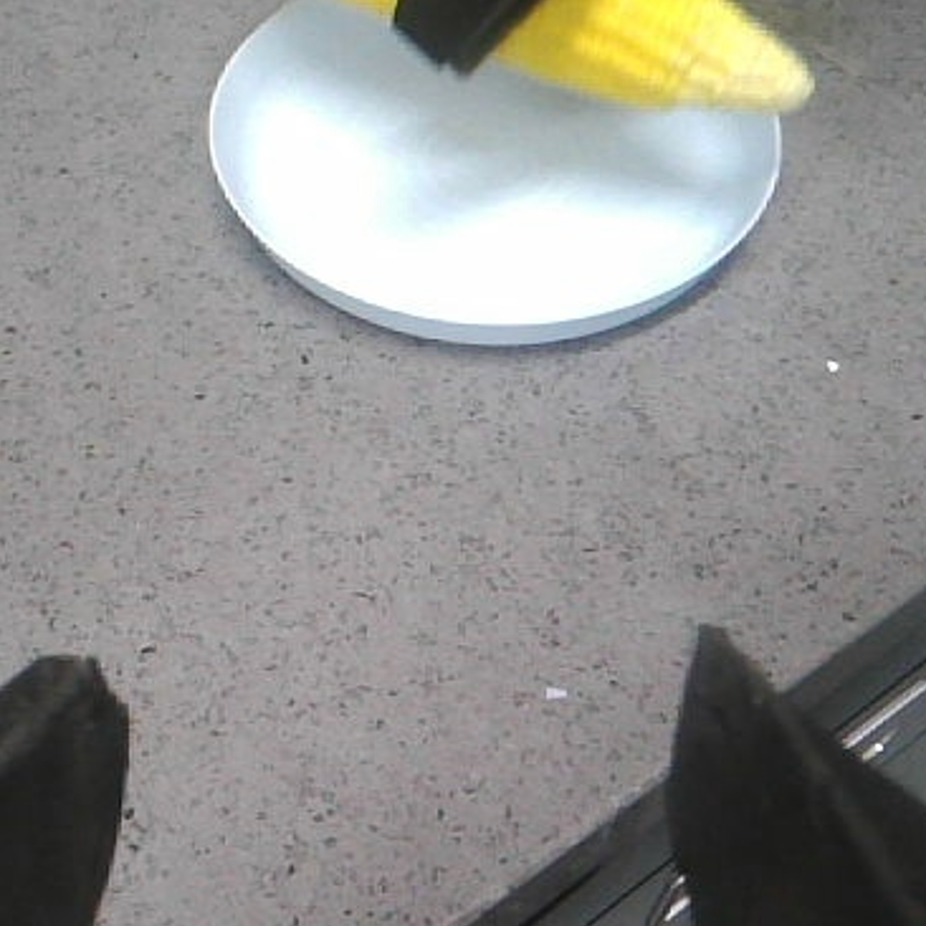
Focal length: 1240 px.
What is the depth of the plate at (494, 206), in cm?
39.4
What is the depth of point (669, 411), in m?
0.357
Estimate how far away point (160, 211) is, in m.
0.407
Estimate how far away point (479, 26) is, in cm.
35.8
